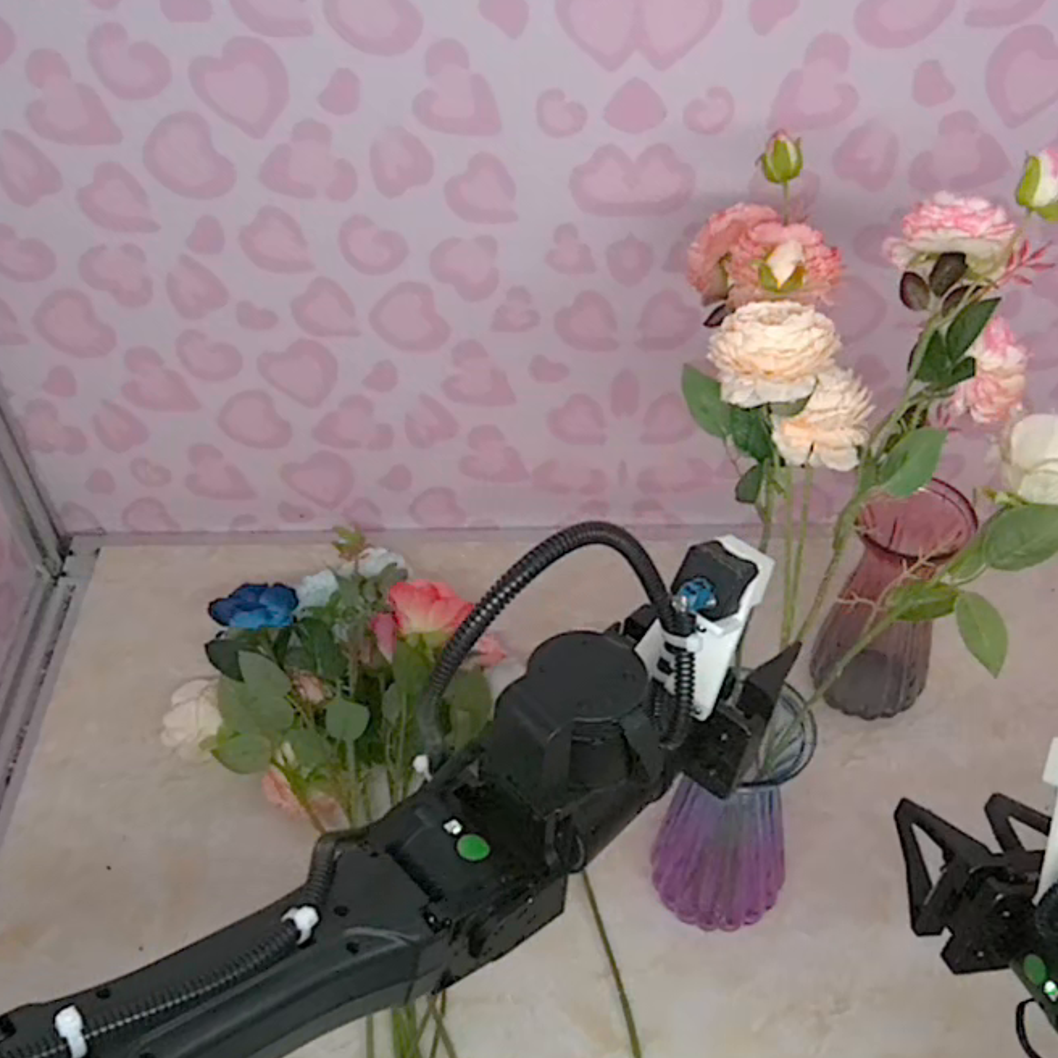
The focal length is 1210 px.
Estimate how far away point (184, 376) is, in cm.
112.5
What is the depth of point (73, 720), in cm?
110.4
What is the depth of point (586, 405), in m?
1.154
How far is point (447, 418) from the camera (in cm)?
116.3
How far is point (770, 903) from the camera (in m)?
0.945
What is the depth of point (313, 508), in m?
1.249
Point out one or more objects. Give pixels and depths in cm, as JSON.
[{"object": "red grey glass vase", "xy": [870, 660], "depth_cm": 104.0}]
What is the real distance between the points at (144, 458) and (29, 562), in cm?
17.7
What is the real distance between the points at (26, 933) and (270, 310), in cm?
56.2
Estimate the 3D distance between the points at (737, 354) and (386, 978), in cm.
39.4
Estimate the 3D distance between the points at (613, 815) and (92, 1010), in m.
0.256
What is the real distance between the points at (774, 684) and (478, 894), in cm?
20.5
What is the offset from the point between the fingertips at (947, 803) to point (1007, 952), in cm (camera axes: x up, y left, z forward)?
-7.0, -0.7, -8.2
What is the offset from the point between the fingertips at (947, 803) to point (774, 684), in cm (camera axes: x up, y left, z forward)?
7.6, 12.1, -8.9
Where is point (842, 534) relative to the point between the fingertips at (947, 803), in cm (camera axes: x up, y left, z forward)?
16.8, 5.6, 3.5
